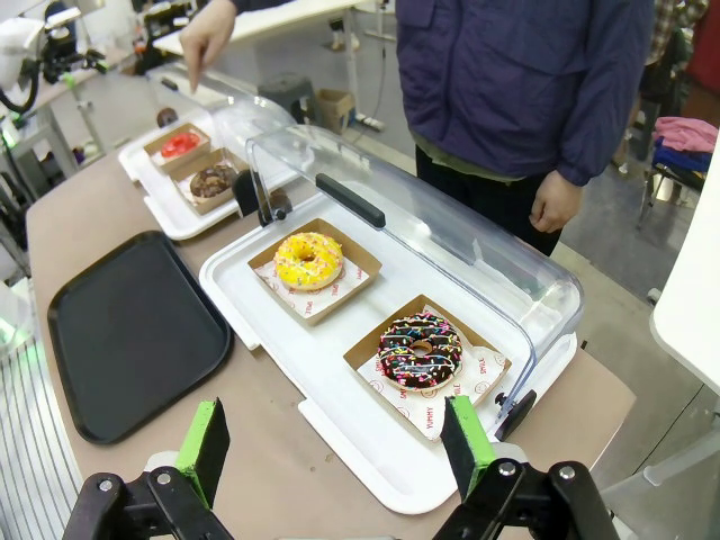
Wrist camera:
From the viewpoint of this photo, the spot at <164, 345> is fifty-one centimetres away.
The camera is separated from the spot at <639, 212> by one hundred seventy-three centimetres.
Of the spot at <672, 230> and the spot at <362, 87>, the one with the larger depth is the spot at <362, 87>.
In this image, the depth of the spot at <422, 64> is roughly fifty-nine centimetres.
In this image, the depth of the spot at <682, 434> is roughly one hundred two centimetres.
